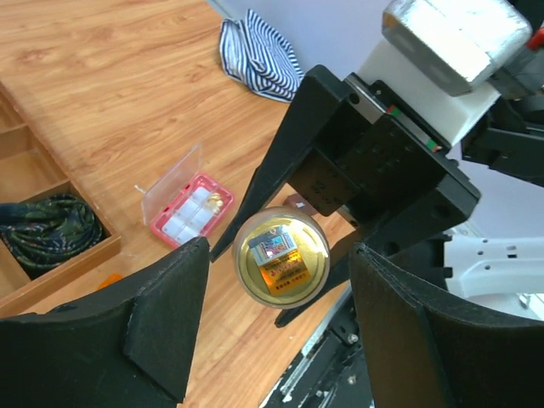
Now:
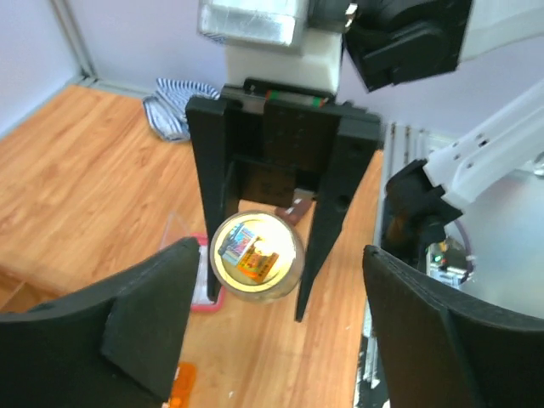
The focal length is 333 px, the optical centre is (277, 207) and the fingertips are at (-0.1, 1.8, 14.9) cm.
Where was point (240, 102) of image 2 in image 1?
[358, 98]
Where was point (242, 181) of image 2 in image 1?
[301, 167]
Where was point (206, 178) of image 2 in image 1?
[279, 150]
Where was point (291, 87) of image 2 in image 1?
[417, 115]
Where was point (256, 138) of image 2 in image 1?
[343, 137]
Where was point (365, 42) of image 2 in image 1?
[499, 116]
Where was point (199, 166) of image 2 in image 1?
[279, 133]
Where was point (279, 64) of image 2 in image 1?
[423, 88]
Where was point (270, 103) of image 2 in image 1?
[390, 118]
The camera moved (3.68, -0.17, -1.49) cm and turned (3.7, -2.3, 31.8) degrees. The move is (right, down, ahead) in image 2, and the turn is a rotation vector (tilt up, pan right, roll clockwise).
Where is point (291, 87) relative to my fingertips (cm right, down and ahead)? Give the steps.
In image 1: (417, 115)
Lens distortion: small
With the camera's turn undone = (417, 115) rotated by (-3.7, 2.3, -31.8) degrees = (365, 73)
Parallax in x = 365 - 291 = 74 px
Pixels from centre = 365 - 277 = 88 px
Depth = (focal length * move right - pixels from centre * move ahead) / parallax = (333 * 3.68 - 88 * (-1.49)) / 74 = (1225.44 - (-131.12)) / 74 = 1356.56 / 74 = 18.3 cm
Right of the camera = (x - centre x) * depth / focal length = (291 - 277) * 18.3 / 333 = 0.8 cm
Down from the camera = (y - centre y) * depth / focal length = (87 - 207) * 18.3 / 333 = -6.6 cm
From the fingertips = (right, down, depth) - fingertips = (0.8, -6.6, 18.3) - (-0.1, 1.8, 14.9) = (0.9, -8.4, 3.4) cm
Between the fingers? no
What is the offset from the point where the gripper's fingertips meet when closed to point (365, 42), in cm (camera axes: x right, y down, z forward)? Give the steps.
In image 1: (499, 116)
Lens distortion: small
With the camera's turn undone = (499, 116) rotated by (-3.7, 2.3, -31.8) degrees = (436, 30)
Parallax in x = 436 - 365 = 71 px
Pixels from centre = 436 - 277 = 159 px
Depth = (focal length * move right - pixels from centre * move ahead) / parallax = (333 * 3.68 - 159 * (-1.49)) / 71 = (1225.44 - (-236.91)) / 71 = 1462.35 / 71 = 20.6 cm
Right of the camera = (x - centre x) * depth / focal length = (365 - 277) * 20.6 / 333 = 5.4 cm
Down from the camera = (y - centre y) * depth / focal length = (42 - 207) * 20.6 / 333 = -10.2 cm
From the fingertips = (right, down, depth) - fingertips = (5.4, -10.2, 20.6) - (-0.1, 1.8, 14.9) = (5.5, -12.0, 5.7) cm
Between the fingers? no
